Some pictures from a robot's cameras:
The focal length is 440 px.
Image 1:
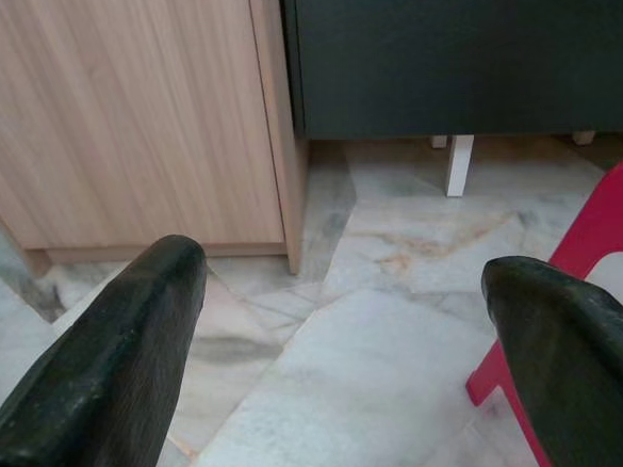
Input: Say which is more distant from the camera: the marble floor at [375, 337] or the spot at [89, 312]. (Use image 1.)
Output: the marble floor at [375, 337]
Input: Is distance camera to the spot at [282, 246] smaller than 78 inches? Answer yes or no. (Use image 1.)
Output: yes
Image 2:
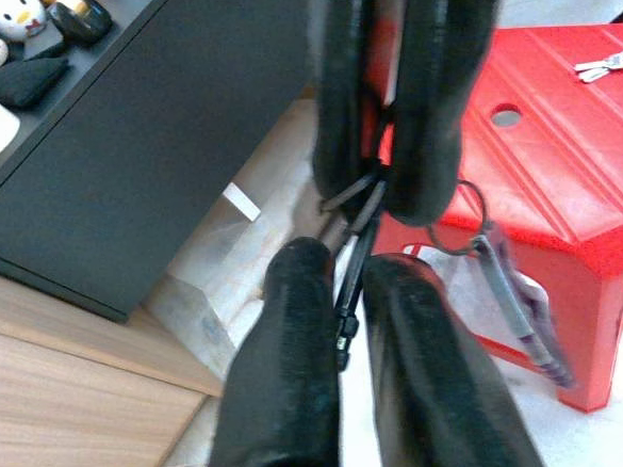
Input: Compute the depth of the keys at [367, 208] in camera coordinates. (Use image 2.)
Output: 4.1 inches
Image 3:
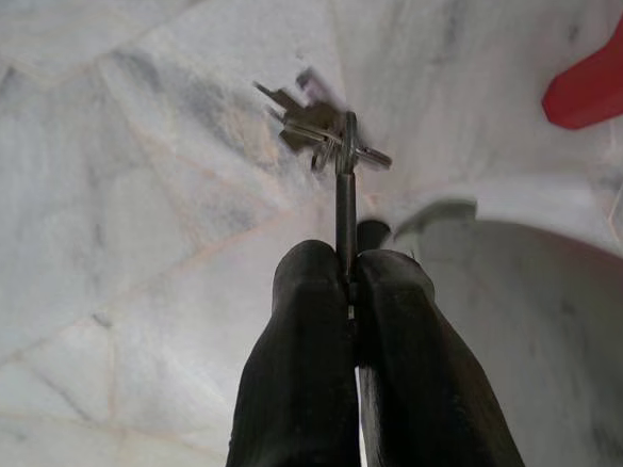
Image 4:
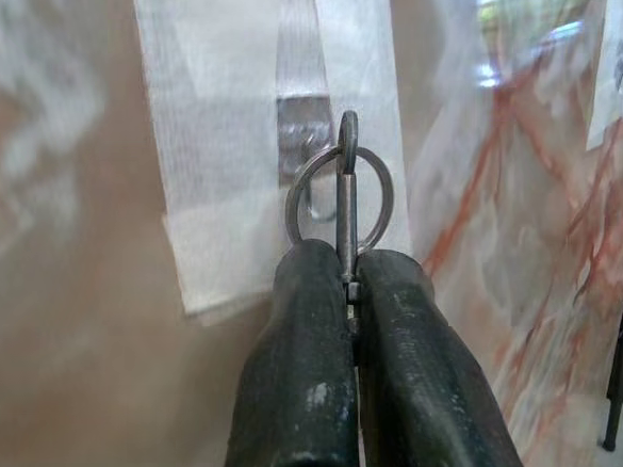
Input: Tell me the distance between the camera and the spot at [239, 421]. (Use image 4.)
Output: 2.4 inches
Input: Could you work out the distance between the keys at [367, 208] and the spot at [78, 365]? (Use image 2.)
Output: 25.5 inches
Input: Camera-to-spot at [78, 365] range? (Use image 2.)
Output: 24.1 inches
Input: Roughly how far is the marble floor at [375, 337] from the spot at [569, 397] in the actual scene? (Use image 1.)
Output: 27.7 inches
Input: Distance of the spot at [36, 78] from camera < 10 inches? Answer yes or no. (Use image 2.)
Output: no
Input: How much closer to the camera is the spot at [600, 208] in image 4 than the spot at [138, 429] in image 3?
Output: 12.0 inches
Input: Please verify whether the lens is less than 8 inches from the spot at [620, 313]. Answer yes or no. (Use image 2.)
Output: no
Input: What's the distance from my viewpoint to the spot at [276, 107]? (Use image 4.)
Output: 4.6 inches
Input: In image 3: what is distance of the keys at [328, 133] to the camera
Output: 4.8 inches
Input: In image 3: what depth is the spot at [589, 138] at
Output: 23.8 inches
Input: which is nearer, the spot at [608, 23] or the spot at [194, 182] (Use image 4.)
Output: the spot at [194, 182]
